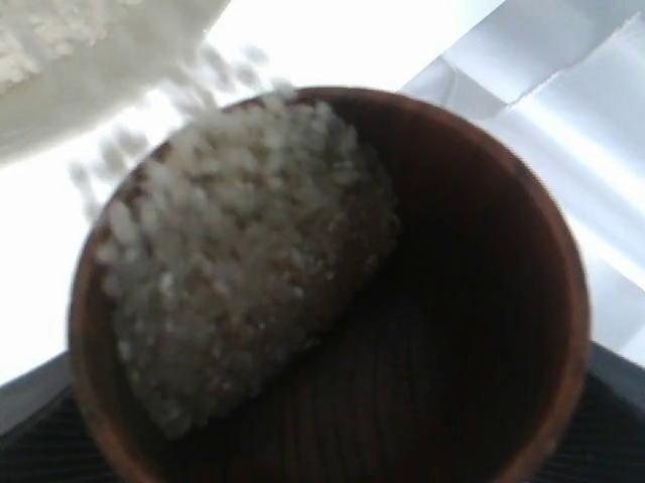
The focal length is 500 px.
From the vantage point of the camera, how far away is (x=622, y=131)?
61.9 centimetres

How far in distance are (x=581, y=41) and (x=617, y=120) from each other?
0.355 ft

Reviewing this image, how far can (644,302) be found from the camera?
0.62 m

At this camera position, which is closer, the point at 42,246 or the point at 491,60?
the point at 42,246

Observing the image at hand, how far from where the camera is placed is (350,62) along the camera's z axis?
1.130 feet

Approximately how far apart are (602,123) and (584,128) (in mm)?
22

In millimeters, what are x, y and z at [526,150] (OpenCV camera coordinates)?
(260, -90, 634)

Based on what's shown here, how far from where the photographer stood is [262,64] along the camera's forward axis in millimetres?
269

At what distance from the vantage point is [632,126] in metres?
0.62

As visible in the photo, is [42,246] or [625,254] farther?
[625,254]

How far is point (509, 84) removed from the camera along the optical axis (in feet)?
2.08

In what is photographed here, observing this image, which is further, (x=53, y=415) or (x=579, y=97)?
(x=579, y=97)

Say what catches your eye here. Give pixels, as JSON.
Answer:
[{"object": "wooden cup", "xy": [464, 303]}]

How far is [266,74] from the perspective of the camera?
11.04 inches

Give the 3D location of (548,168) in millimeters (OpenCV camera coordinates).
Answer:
(287, -67, 631)

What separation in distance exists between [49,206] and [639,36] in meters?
0.68

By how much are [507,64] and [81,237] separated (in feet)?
1.83

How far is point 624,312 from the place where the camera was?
0.62 m
